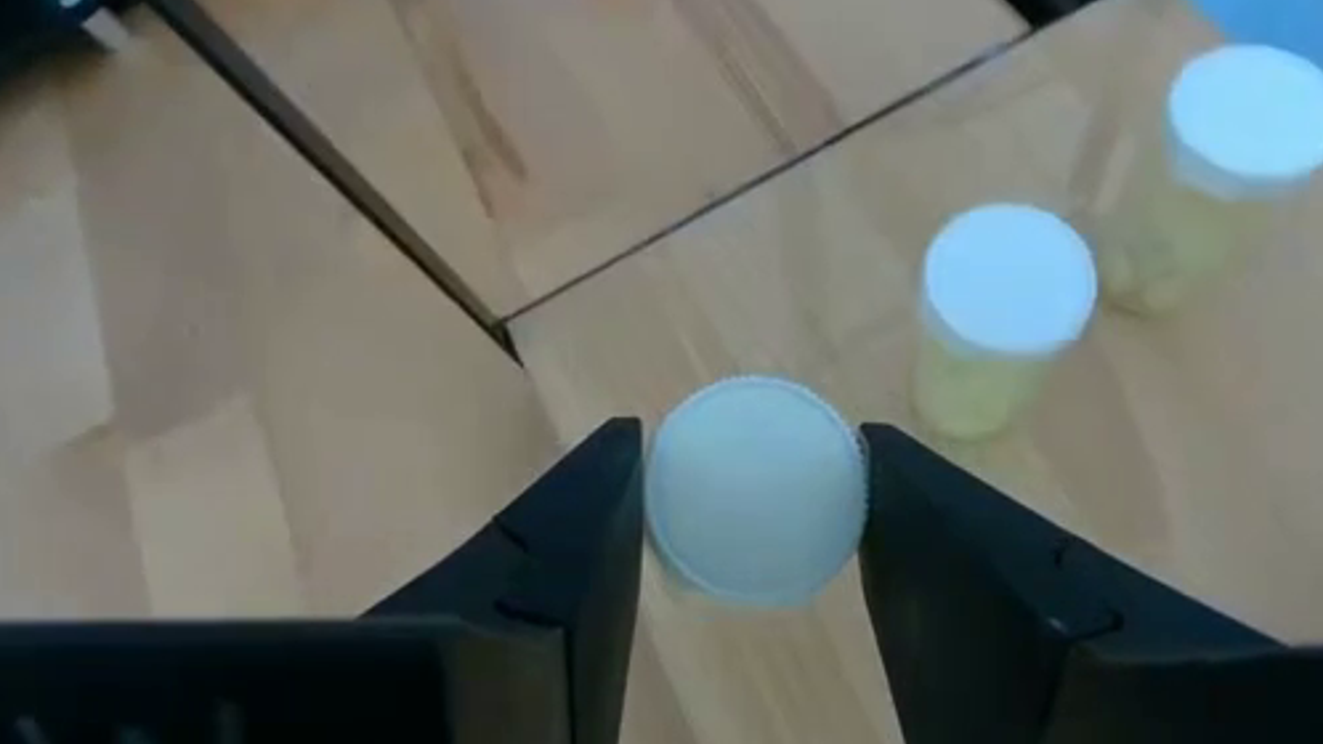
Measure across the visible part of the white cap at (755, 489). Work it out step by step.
Real span ~ 2.6 cm
Edges: (755, 378), (755, 604)
Span in the image = 604 - 378 = 226 px
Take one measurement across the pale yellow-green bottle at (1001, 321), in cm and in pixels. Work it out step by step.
Real span ~ 2.4 cm
Edges: (921, 315), (1083, 329)
Span in the image = sqrt((1083 - 921)**2 + (329 - 315)**2) = 163 px
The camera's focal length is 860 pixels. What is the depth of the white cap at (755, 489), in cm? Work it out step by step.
Depth = focal length * real span / span in the image = 860 * 2.6 / 226 = 9.9 cm
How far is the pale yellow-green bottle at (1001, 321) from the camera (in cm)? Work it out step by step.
Depth = focal length * real span / span in the image = 860 * 2.4 / 163 = 12.7 cm
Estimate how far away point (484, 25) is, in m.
0.333
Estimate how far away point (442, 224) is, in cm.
29.6
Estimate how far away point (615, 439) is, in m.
0.098
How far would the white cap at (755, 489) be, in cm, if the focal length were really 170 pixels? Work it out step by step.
Depth = focal length * real span / span in the image = 170 * 2.6 / 226 = 2.0 cm
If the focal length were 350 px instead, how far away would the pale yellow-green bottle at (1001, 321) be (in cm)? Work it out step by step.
Depth = focal length * real span / span in the image = 350 * 2.4 / 163 = 5.2 cm
